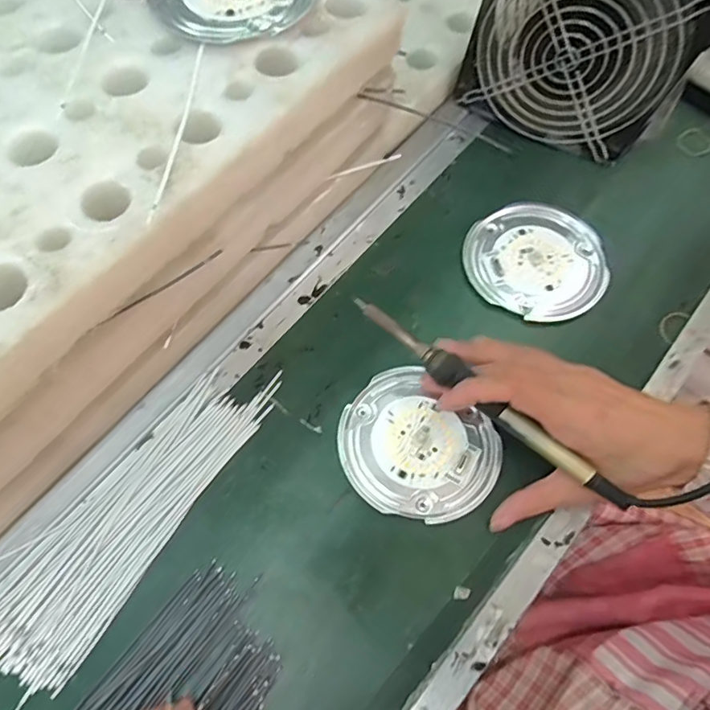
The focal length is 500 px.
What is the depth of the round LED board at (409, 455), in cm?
33.8
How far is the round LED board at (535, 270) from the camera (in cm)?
38.7
